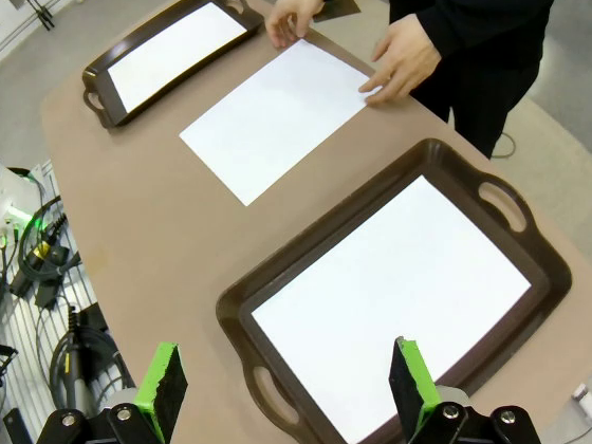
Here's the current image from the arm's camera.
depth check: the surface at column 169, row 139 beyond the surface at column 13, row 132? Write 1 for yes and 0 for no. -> 0
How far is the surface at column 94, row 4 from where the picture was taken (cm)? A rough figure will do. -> 297 cm.
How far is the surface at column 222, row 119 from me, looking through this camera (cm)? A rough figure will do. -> 64 cm.
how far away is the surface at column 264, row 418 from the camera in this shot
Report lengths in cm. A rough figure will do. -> 43 cm.
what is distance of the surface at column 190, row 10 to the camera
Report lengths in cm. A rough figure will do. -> 82 cm.
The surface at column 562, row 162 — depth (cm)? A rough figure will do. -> 140 cm.
